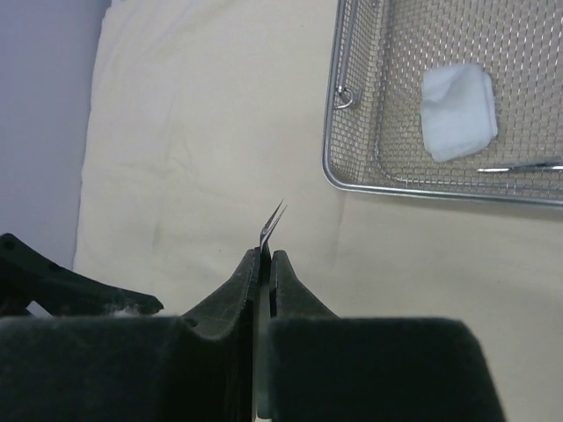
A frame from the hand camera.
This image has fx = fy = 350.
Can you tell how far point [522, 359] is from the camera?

24.7 cm

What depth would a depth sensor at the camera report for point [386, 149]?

31.4 cm

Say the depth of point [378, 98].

32.0 cm

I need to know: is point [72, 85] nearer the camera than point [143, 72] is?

no

